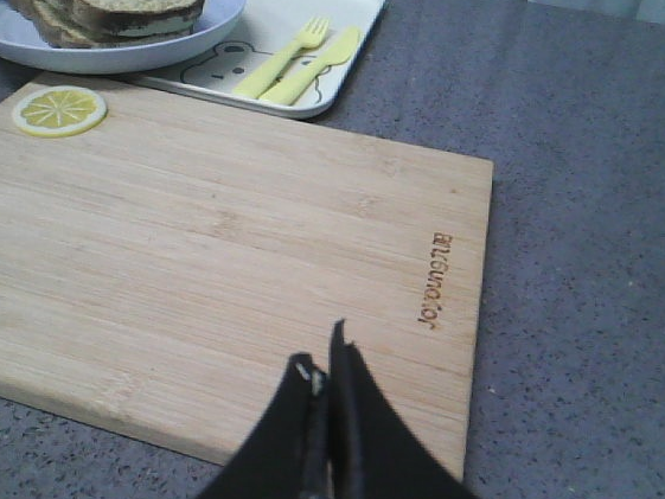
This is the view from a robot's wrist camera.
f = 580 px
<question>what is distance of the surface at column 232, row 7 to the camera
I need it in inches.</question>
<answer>Close to 18.9 inches.</answer>
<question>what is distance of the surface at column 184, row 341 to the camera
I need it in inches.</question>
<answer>Close to 10.4 inches.</answer>
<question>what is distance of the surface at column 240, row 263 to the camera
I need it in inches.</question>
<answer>Close to 11.9 inches.</answer>
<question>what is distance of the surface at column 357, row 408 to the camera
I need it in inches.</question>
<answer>Close to 3.5 inches.</answer>
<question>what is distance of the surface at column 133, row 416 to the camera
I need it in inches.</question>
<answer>Close to 9.4 inches.</answer>
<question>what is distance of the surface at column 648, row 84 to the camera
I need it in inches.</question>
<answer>Close to 21.0 inches.</answer>
